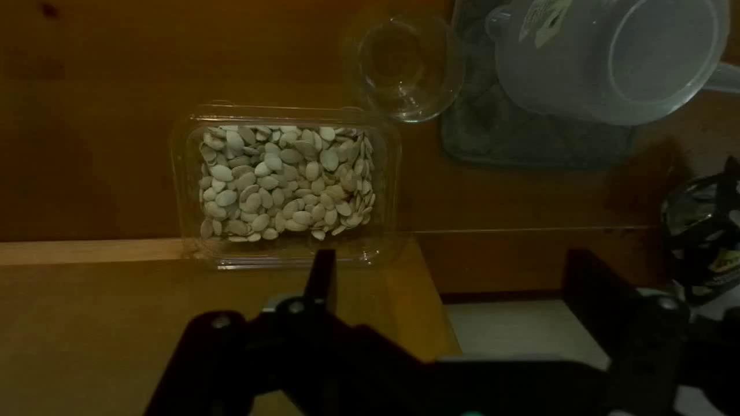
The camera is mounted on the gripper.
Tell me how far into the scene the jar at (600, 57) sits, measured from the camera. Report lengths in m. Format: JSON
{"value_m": 0.275}
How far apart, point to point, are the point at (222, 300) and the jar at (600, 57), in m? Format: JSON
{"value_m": 0.336}
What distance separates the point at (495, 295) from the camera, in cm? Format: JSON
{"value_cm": 50.5}
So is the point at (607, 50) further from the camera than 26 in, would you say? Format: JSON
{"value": false}
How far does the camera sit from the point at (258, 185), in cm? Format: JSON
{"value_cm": 38.2}
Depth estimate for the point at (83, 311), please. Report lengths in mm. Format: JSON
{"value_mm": 337}
